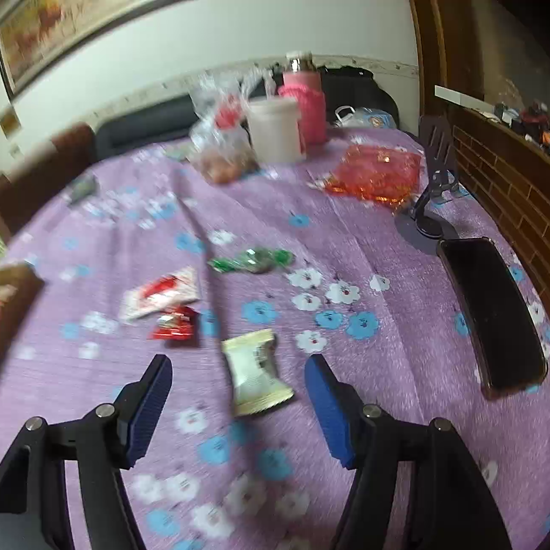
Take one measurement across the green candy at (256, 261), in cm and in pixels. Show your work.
Actual span ≈ 7.6 cm
Edges: (210, 261), (293, 261)
Span in pixels = 293 − 210 = 83 px
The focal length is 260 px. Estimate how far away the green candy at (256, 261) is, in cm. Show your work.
Depth = focal length × actual span ÷ span in pixels = 260 × 7.6 ÷ 83 = 23.8 cm
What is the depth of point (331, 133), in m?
0.431
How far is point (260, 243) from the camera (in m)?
0.252
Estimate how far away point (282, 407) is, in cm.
14.8
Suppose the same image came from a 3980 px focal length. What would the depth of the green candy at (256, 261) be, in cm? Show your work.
Depth = focal length × actual span ÷ span in pixels = 3980 × 7.6 ÷ 83 = 364.4 cm
